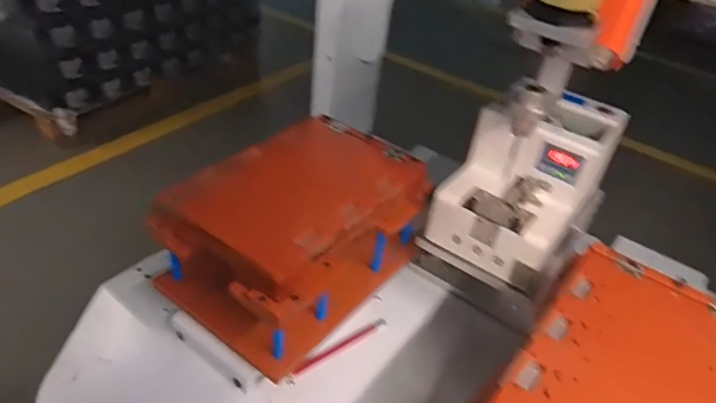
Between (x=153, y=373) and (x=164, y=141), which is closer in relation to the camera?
(x=153, y=373)

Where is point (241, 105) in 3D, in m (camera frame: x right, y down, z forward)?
(-0.512, -0.424, 2.327)

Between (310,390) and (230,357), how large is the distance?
91 millimetres

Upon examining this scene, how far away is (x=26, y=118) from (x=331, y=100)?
173.1 cm

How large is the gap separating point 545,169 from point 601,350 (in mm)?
215

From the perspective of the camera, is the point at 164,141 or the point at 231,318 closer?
the point at 231,318

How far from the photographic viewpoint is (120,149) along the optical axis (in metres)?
2.085

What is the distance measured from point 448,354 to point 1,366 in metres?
1.304

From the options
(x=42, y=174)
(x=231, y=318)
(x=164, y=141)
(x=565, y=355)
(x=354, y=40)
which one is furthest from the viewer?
(x=164, y=141)

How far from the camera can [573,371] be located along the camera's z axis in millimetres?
397

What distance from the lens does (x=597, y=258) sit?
1.675 ft

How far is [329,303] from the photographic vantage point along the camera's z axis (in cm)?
58.6

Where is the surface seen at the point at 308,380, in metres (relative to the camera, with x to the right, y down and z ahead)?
(-0.054, 0.191, 0.568)

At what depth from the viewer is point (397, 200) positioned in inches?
22.27

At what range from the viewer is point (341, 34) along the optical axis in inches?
30.15

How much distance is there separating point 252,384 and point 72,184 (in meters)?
1.705

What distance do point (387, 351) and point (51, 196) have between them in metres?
1.755

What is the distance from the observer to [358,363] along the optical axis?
1.931ft

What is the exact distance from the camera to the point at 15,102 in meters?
2.028

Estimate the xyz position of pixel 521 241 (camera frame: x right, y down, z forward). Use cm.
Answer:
(16.6, 4.0, 53.7)

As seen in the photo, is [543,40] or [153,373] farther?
[153,373]

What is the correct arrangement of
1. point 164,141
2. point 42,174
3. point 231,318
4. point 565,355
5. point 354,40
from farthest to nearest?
point 164,141
point 42,174
point 354,40
point 231,318
point 565,355

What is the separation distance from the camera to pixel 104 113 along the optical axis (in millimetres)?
2087
